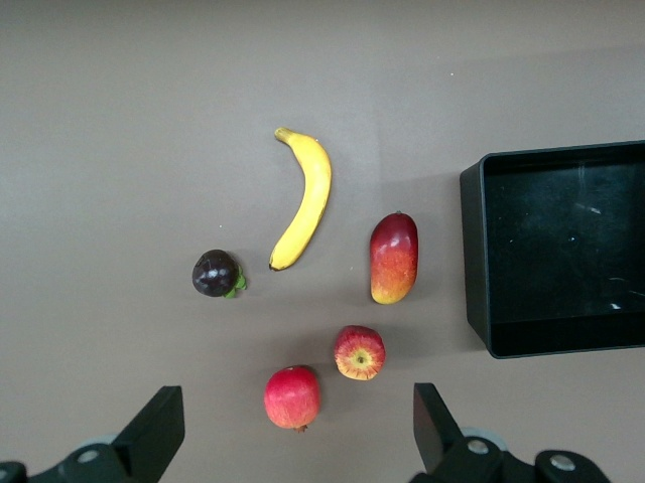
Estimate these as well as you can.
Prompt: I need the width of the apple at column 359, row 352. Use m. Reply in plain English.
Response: In reality, the apple at column 359, row 352 is 0.066 m wide.

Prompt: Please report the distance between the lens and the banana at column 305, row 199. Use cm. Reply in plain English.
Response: Seen from the camera, the banana at column 305, row 199 lies at a depth of 50.6 cm.

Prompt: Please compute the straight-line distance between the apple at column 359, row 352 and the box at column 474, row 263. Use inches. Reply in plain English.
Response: The 3D distance between the apple at column 359, row 352 and the box at column 474, row 263 comes to 7.3 in.

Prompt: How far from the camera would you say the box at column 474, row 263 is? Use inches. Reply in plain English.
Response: In camera coordinates, the box at column 474, row 263 has a depth of 19.4 in.

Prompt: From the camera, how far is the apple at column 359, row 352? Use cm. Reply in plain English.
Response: The distance between the lens and the apple at column 359, row 352 is 49.9 cm.

